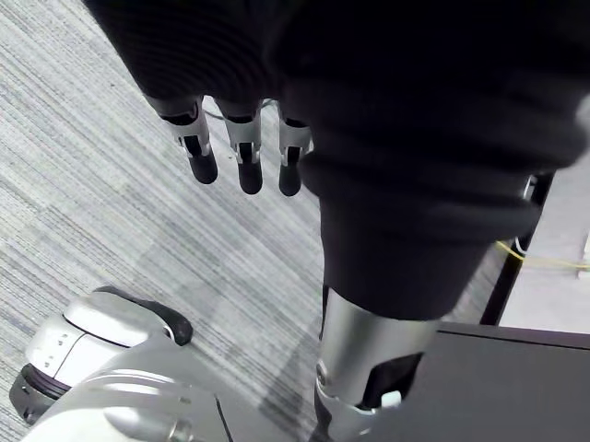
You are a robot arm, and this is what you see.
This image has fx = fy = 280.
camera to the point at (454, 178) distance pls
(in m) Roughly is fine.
roughly 0.04 m
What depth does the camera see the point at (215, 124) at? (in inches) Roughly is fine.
roughly 25 in
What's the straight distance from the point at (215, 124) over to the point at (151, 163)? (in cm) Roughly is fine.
roughly 16 cm
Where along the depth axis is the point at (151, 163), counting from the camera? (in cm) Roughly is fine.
roughly 56 cm
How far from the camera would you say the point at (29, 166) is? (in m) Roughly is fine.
roughly 0.48 m
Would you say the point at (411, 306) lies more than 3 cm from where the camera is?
yes
